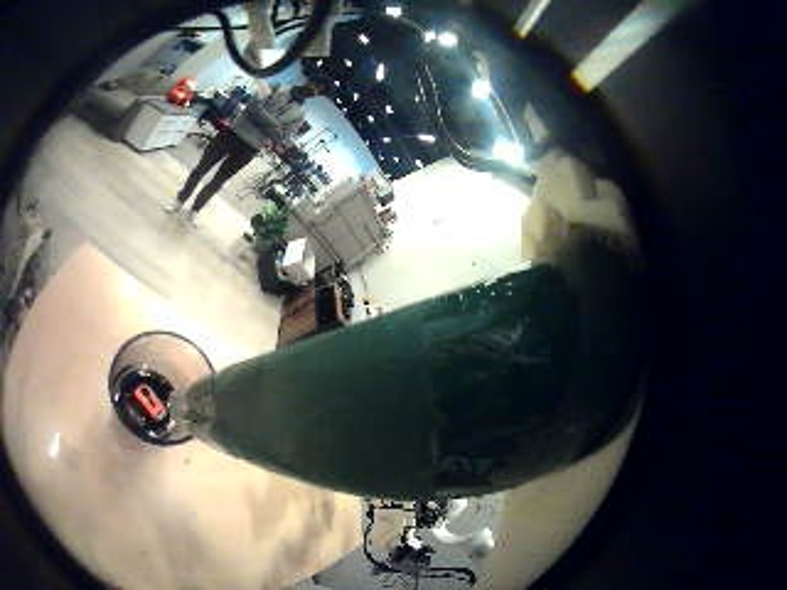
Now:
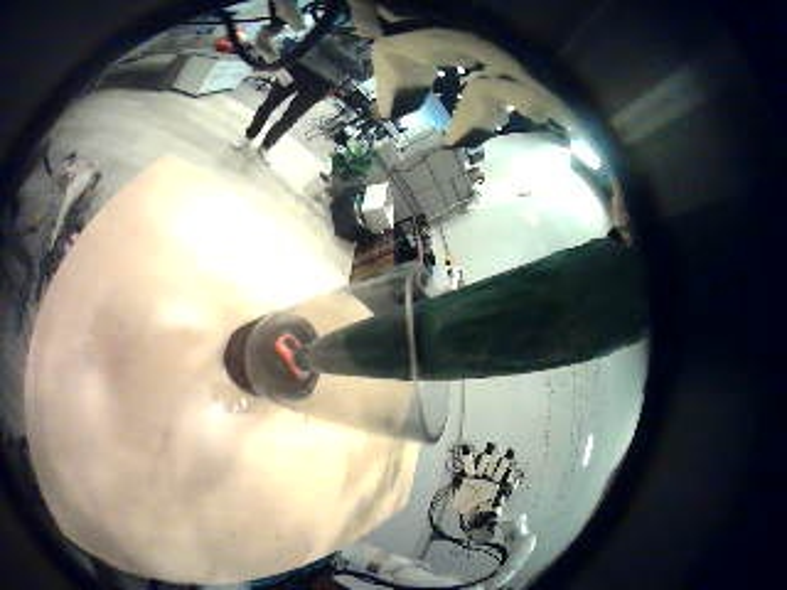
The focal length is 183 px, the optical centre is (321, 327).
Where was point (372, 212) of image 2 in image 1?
[292, 266]
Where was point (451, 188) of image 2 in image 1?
[365, 232]
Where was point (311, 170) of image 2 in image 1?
[236, 231]
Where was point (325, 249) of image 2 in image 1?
[251, 307]
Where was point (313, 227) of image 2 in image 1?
[239, 286]
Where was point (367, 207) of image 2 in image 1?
[288, 262]
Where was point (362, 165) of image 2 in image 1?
[280, 224]
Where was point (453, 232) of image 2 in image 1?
[373, 272]
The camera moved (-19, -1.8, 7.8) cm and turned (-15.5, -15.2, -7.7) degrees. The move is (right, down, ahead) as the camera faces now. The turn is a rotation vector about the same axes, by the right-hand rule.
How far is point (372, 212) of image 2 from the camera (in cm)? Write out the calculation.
Same point in image 1: (292, 266)
Lens distortion: too large to triangulate
Depth by eye ≈ 143.4 cm
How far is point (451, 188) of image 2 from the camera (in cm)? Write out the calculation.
Same point in image 1: (365, 232)
Lens distortion: too large to triangulate
Depth by eye ≈ 129.5 cm
